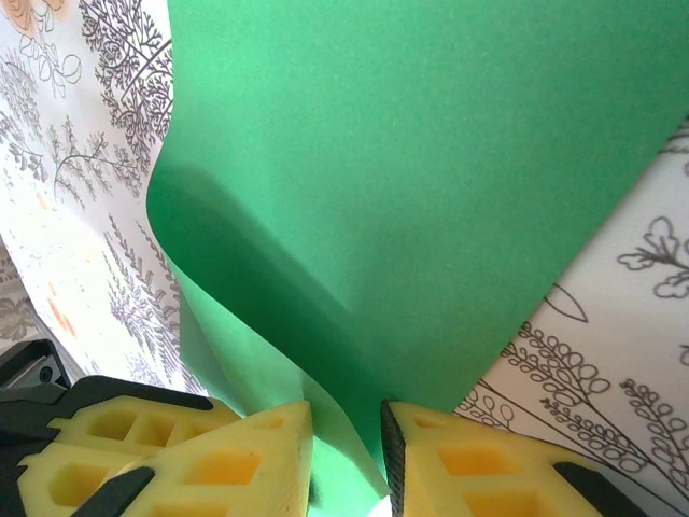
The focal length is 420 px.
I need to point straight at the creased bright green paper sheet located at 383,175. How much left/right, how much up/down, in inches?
0.2 in right / 2.2 in up
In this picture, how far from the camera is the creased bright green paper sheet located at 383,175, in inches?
2.7 in
